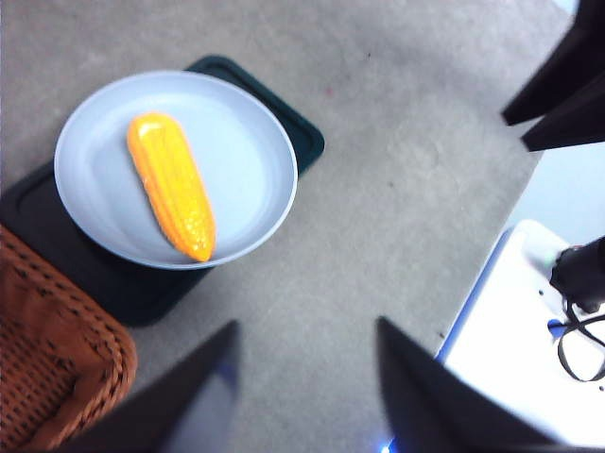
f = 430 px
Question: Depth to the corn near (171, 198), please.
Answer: 35.2 cm

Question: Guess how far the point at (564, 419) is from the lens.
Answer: 40.3 cm

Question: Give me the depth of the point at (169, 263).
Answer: 34.3 cm

